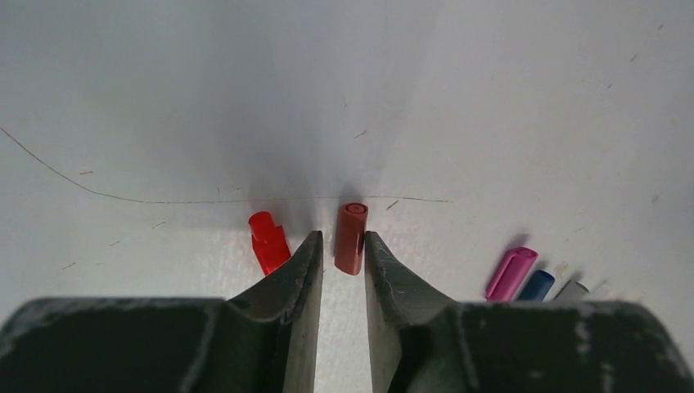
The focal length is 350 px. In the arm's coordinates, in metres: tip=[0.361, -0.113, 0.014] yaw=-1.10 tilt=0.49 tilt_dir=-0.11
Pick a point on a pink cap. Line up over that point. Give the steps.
Pink cap: pixel (519, 258)
Going straight down, the gripper lands at: (342, 237)
Error right in the image ~ 0.099 m
Error up in the image ~ -0.034 m
Image right, in the arm's axes = (cos(yaw), sin(yaw)) = (cos(-1.10), sin(-1.10)) = (0.454, -0.891)
Image up, in the arm's axes = (-sin(yaw), cos(yaw)) = (0.891, 0.454)
Move = error right * image right + error up * image up = 0.099 * (0.454, -0.891) + (-0.034) * (0.891, 0.454) = (0.015, -0.104) m
Target = tip + move = (0.361, -0.113) + (0.015, -0.104) = (0.376, -0.217) m
Distance to move = sqrt(0.015**2 + (-0.104)**2) = 0.105 m
Lined up to begin with (within 0.02 m)? 0.105 >= 0.02, so no
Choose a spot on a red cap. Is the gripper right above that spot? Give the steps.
Red cap: pixel (271, 247)
Going straight down, the gripper lands at: (342, 237)
Error right in the image ~ -0.030 m
Error up in the image ~ 0.003 m
Image right, in the arm's axes = (cos(yaw), sin(yaw)) = (cos(-1.10), sin(-1.10)) = (0.454, -0.891)
Image up, in the arm's axes = (-sin(yaw), cos(yaw)) = (0.891, 0.454)
Move = error right * image right + error up * image up = -0.030 * (0.454, -0.891) + 0.003 * (0.891, 0.454) = (-0.011, 0.028) m
Target = tip + move = (0.361, -0.113) + (-0.011, 0.028) = (0.350, -0.085) m
Distance to move = sqrt((-0.011)**2 + 0.028**2) = 0.030 m
Lined up (within 0.02 m)? 0.030 >= 0.02, so no
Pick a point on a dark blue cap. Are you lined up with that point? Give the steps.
Dark blue cap: pixel (541, 282)
Going straight down, the gripper lands at: (342, 237)
Error right in the image ~ 0.123 m
Error up in the image ~ -0.057 m
Image right, in the arm's axes = (cos(yaw), sin(yaw)) = (cos(-1.10), sin(-1.10)) = (0.454, -0.891)
Image up, in the arm's axes = (-sin(yaw), cos(yaw)) = (0.891, 0.454)
Move = error right * image right + error up * image up = 0.123 * (0.454, -0.891) + (-0.057) * (0.891, 0.454) = (0.005, -0.135) m
Target = tip + move = (0.361, -0.113) + (0.005, -0.135) = (0.366, -0.248) m
Distance to move = sqrt(0.005**2 + (-0.135)**2) = 0.135 m
Lined up (within 0.02 m)? 0.135 >= 0.02, so no
